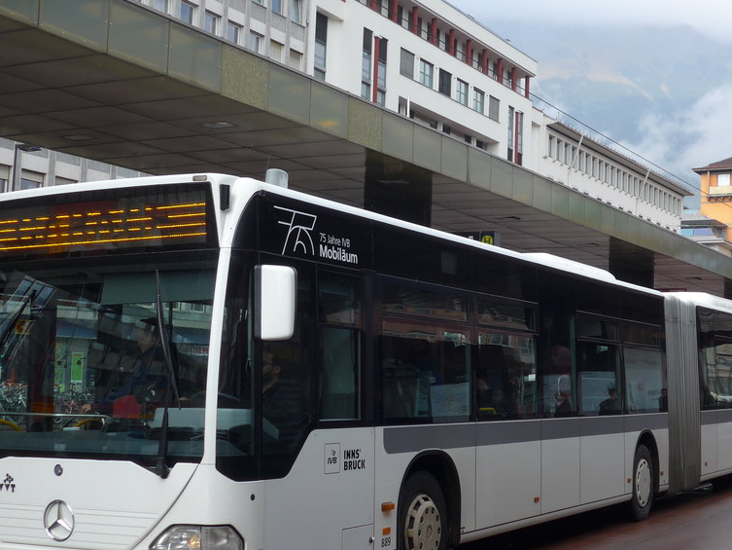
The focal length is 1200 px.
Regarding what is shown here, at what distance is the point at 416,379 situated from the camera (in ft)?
31.3

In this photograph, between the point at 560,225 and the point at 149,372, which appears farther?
the point at 560,225

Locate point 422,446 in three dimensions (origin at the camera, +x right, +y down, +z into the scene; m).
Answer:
(0.45, 1.35, 9.51)

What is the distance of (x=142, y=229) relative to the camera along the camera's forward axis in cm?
789

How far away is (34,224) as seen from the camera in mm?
8321

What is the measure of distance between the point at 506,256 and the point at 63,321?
4.81 metres

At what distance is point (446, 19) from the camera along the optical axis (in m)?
66.4

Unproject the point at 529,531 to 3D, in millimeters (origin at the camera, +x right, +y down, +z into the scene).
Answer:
(1928, 3029, 14154)

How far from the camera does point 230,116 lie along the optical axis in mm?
15550

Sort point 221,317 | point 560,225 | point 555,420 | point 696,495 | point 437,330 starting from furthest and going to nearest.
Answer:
point 560,225
point 696,495
point 555,420
point 437,330
point 221,317

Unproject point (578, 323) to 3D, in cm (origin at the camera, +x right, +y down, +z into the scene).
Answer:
(233, 53, 1311)

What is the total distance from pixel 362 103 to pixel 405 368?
8330 millimetres

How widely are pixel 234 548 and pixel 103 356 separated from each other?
4.87ft

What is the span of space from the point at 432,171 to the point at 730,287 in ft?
73.4

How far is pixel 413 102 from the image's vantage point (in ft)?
209

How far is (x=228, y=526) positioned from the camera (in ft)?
23.9

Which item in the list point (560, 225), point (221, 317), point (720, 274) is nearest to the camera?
point (221, 317)

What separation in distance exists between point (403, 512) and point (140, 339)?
272 cm

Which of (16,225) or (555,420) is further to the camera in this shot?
(555,420)

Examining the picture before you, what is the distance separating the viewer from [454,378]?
33.3 ft

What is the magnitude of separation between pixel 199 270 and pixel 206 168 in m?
12.6

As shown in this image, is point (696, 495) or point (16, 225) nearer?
point (16, 225)

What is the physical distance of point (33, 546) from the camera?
777 cm
